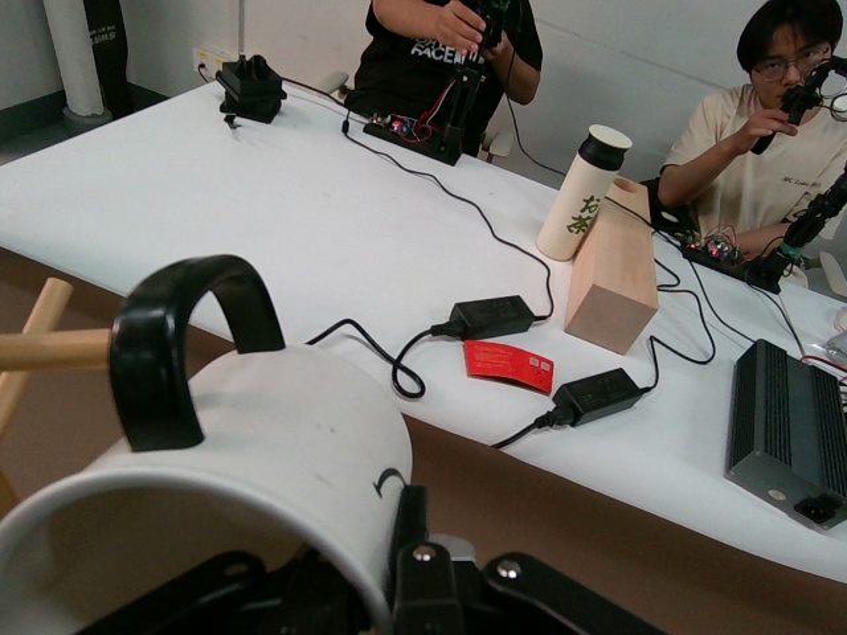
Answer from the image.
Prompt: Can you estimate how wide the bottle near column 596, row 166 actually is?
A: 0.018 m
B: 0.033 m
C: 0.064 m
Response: C

